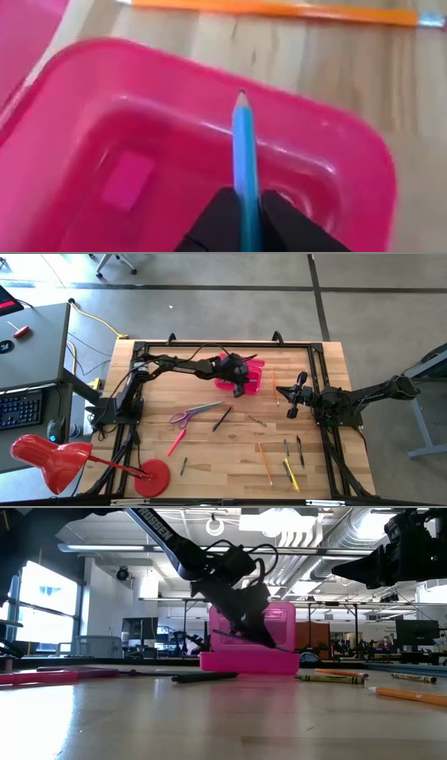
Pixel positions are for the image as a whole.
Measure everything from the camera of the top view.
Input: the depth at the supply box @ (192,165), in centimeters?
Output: Around 16.8 cm.
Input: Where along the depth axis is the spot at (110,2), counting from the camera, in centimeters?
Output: About 21.6 cm from the camera.
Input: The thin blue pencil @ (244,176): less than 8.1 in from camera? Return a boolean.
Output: true
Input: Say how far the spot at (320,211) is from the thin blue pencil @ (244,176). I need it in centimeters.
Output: Around 7.2 cm.
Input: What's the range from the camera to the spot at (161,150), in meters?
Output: About 0.172 m from the camera.
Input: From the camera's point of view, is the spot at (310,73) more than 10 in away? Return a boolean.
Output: false
